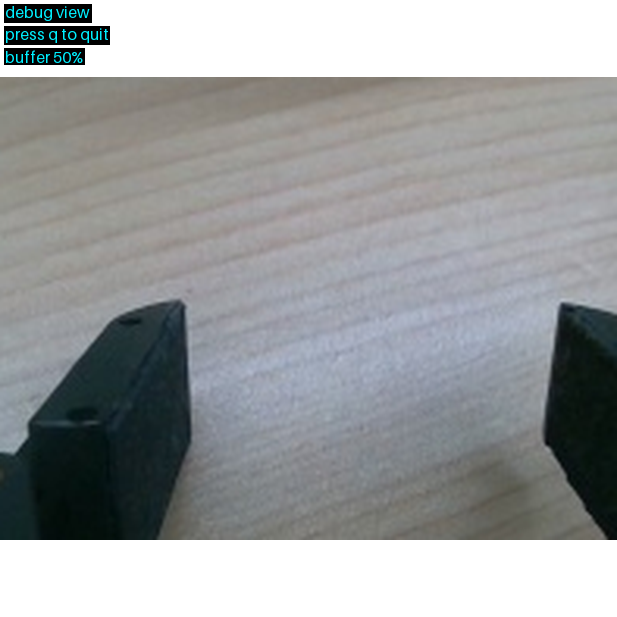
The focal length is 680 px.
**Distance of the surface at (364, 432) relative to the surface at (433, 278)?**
Around 0.03 meters

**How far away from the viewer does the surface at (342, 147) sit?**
Around 0.14 meters

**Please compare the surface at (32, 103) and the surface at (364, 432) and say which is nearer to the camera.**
The surface at (364, 432)

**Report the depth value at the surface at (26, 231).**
Around 0.12 meters

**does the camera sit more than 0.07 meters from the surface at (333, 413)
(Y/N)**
Y

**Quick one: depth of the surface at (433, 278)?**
Around 0.13 meters

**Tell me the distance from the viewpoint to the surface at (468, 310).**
Around 0.13 meters

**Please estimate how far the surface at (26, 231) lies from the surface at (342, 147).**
Around 0.07 meters

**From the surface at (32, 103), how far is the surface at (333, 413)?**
Around 0.09 meters

